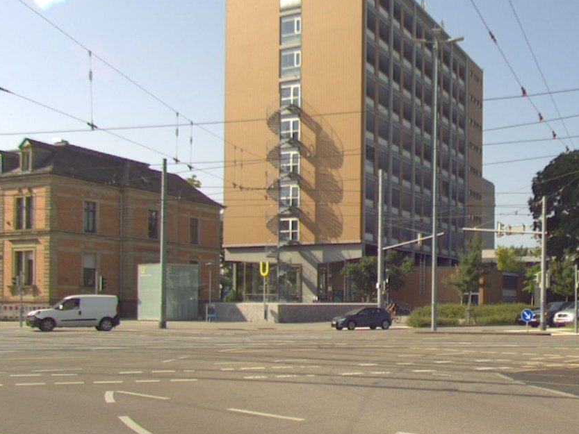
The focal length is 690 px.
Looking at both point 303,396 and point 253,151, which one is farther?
point 253,151

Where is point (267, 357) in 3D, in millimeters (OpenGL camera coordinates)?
(-599, -3899, -19784)

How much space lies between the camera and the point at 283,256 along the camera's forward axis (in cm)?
7784

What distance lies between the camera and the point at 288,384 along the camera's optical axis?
522 inches

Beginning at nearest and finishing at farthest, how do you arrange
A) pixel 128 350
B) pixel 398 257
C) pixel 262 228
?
pixel 128 350, pixel 398 257, pixel 262 228

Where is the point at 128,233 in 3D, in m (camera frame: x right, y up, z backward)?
(-13.36, -1.50, -61.35)

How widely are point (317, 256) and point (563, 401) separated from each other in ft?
214

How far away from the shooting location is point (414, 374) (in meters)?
14.7

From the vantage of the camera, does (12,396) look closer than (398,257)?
Yes

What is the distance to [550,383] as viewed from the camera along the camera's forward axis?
42.9ft

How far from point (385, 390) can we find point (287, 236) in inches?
2479

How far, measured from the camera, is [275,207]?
78.6 m

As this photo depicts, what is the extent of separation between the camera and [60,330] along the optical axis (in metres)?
36.3

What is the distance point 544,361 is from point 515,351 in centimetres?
356

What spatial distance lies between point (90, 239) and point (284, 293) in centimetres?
2411

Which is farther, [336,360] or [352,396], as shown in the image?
[336,360]

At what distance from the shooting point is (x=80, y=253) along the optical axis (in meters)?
58.0

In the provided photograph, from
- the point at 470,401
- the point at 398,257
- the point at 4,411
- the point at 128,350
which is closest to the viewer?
the point at 4,411

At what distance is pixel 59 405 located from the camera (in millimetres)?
10387

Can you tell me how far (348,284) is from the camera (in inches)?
3038

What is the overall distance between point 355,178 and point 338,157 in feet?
10.1

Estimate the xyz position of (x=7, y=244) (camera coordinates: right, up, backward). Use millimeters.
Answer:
(-21844, -2320, -58281)

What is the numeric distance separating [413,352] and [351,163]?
53334 mm
